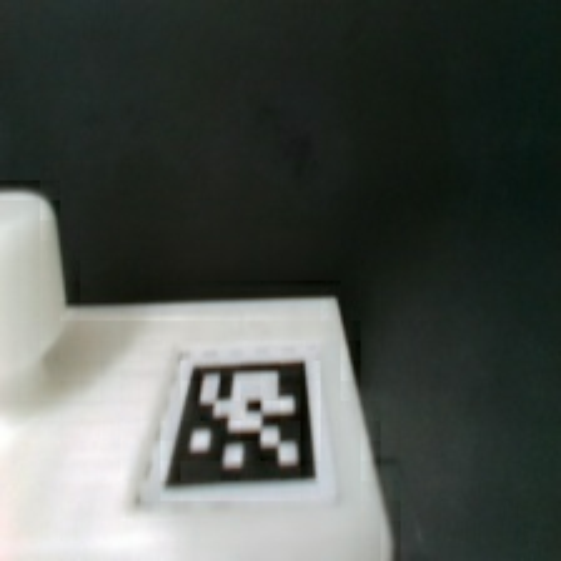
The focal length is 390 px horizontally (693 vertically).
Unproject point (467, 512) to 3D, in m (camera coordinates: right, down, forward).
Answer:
(0.048, 0.035, 0.105)

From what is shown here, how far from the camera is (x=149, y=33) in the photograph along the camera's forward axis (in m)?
0.082

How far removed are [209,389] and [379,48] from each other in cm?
5.3

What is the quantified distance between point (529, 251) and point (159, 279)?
0.284 ft

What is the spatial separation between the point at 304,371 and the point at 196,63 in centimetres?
4.3

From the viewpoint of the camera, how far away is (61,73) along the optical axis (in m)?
0.083

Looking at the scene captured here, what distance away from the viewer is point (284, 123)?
0.283 ft

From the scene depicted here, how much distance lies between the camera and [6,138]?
0.085 meters

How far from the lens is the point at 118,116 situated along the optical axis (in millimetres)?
85

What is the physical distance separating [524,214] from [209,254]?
2.86 inches

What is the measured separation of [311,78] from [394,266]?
0.102 feet

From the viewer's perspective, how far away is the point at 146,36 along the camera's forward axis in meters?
0.082

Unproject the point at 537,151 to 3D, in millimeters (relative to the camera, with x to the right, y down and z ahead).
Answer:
(57, -16, 89)

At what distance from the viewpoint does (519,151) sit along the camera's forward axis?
0.089 meters

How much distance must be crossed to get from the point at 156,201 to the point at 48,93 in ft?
0.082

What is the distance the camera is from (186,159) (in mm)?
87

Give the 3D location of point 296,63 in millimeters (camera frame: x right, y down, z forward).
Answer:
(3, -25, 84)

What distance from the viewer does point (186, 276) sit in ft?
0.301
